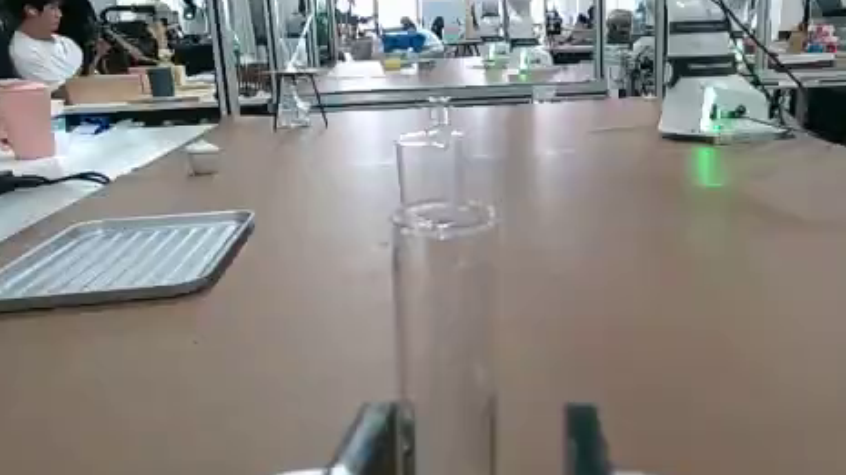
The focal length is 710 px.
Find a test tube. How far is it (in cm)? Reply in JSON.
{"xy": [446, 239], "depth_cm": 12.8}
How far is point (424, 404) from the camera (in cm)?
13.4
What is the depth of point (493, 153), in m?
1.188
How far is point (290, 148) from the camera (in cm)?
133.1
